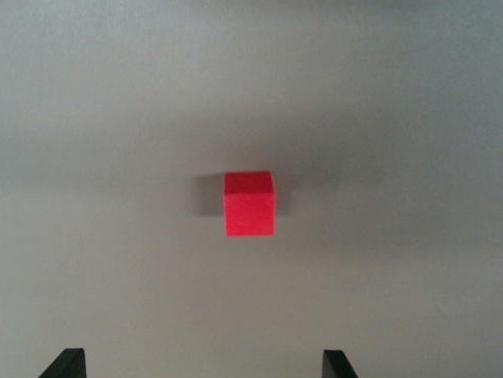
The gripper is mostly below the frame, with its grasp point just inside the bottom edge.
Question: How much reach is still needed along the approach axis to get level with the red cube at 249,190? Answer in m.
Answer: 0.116 m

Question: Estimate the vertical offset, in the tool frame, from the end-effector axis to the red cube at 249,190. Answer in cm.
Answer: up by 7.5 cm

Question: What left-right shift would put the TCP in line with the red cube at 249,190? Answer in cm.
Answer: right by 2.3 cm

